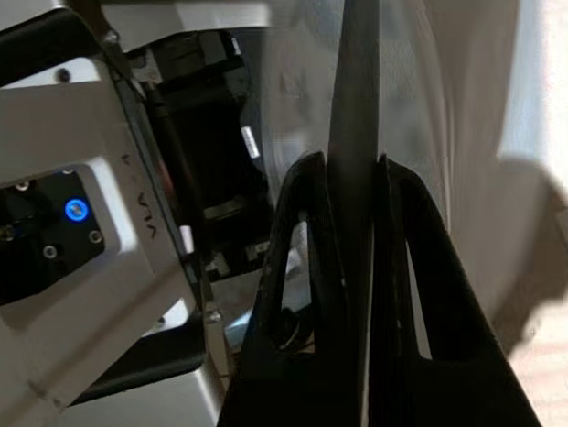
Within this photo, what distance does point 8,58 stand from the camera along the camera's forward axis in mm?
408

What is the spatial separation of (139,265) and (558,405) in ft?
0.81

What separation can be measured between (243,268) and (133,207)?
47.6cm

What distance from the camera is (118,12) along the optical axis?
0.77 metres

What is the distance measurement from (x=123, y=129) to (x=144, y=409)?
0.20 m

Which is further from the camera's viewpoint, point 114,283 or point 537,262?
point 114,283

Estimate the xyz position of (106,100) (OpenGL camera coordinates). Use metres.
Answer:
(-0.120, 0.077, -0.402)

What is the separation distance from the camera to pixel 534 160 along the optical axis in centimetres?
22.6

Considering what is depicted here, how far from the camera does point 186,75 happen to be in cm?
82.0

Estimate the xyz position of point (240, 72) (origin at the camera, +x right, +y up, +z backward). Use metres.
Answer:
(-0.059, 0.191, -0.801)

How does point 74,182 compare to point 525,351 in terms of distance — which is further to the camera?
point 74,182

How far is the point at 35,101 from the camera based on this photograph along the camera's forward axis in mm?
316

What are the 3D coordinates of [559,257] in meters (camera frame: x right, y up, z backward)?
(0.110, -0.018, -0.232)

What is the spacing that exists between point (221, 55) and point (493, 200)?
0.63 meters

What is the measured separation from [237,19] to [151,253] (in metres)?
0.44

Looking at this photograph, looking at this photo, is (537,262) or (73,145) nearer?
(537,262)

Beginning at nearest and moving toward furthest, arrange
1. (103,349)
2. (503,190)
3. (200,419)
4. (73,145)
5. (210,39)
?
(503,190) < (103,349) < (73,145) < (200,419) < (210,39)

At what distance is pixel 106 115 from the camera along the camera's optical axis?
396mm

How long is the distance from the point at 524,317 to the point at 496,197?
5.2cm

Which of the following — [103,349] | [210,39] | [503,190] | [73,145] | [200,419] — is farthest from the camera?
[210,39]

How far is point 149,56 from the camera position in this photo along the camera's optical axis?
799 mm

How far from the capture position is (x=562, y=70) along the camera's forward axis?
0.22 m

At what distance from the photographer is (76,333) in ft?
0.95
